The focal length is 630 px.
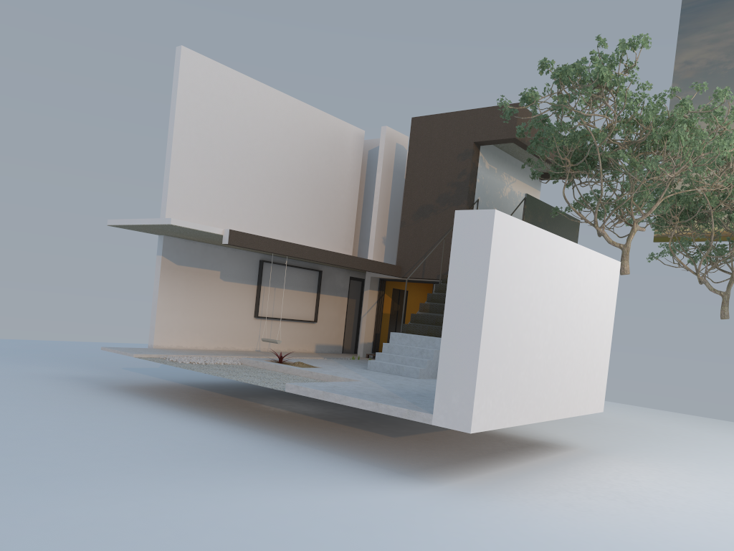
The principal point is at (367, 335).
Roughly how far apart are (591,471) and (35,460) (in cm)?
671

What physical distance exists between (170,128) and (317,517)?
368 inches

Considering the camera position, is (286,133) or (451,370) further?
(286,133)

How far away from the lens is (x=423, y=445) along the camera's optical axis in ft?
29.6

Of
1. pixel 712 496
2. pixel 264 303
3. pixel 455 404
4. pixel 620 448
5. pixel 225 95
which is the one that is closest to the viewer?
pixel 455 404

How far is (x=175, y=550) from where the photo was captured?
14.4 ft

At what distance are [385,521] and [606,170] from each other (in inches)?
369

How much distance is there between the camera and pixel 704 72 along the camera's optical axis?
22.1m

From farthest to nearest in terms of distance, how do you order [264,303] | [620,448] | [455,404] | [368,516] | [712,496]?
[264,303], [620,448], [712,496], [455,404], [368,516]

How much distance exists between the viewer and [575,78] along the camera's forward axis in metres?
9.96

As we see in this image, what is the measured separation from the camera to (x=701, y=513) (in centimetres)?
690

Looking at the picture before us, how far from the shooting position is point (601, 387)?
9764mm

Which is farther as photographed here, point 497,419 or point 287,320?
point 287,320

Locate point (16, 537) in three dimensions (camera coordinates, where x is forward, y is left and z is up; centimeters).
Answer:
(435, 241, -138)

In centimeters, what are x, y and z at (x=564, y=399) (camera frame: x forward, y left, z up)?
(863, -269, -88)

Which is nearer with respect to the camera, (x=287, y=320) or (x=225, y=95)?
(x=225, y=95)

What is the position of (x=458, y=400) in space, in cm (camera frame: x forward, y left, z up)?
(677, -98, -70)

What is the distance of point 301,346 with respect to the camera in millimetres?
15384

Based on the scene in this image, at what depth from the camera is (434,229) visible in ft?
47.2

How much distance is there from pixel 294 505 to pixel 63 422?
4007mm

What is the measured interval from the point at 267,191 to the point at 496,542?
1057 cm

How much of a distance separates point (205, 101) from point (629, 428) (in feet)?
35.6

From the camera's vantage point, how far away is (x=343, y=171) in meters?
15.9
